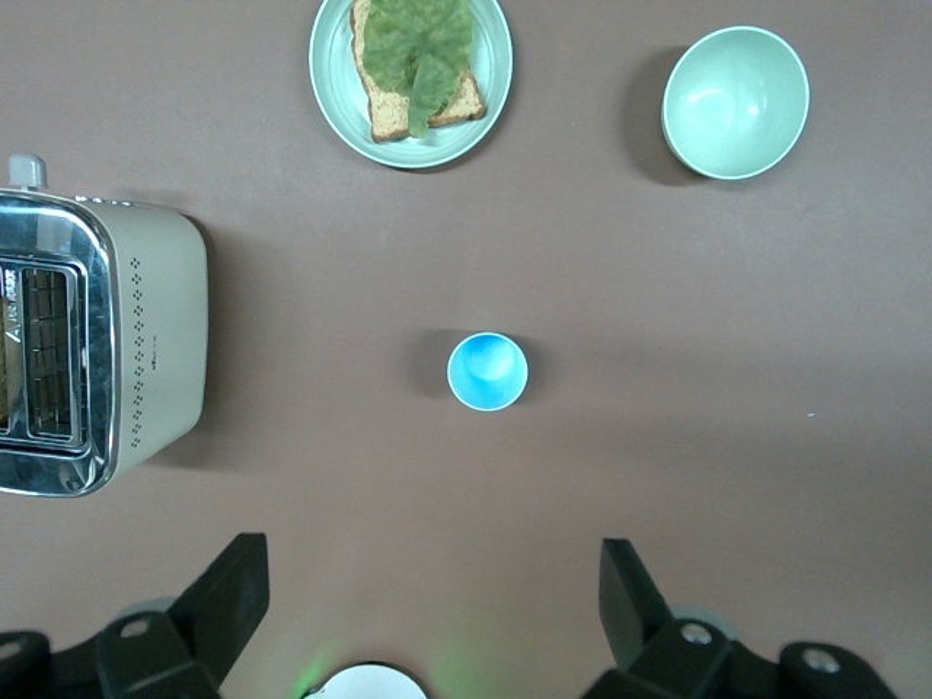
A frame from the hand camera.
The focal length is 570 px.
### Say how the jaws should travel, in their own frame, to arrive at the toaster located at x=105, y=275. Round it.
left by 28 centimeters, then up by 10 centimeters, then forward by 29 centimeters

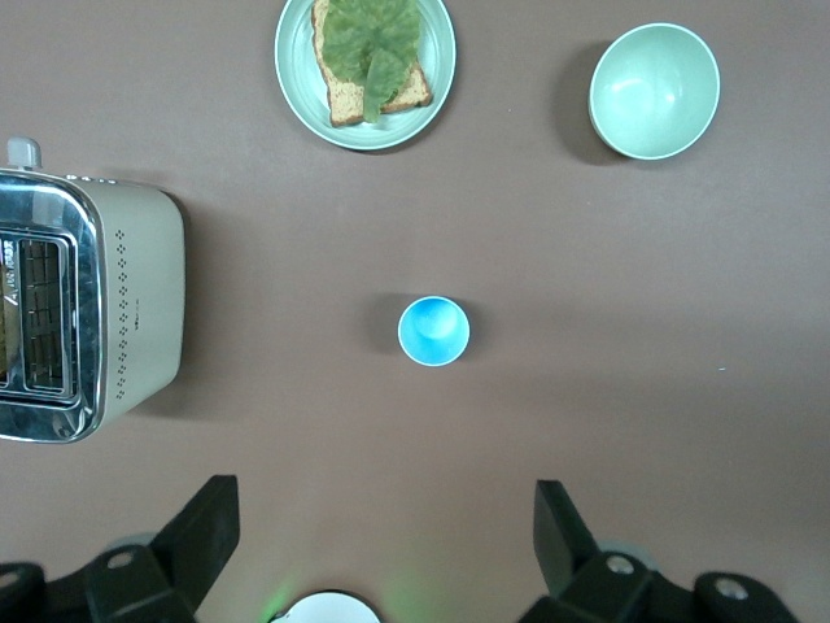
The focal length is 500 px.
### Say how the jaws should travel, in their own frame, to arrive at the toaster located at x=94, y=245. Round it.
left by 28 centimeters, then up by 10 centimeters, then forward by 29 centimeters

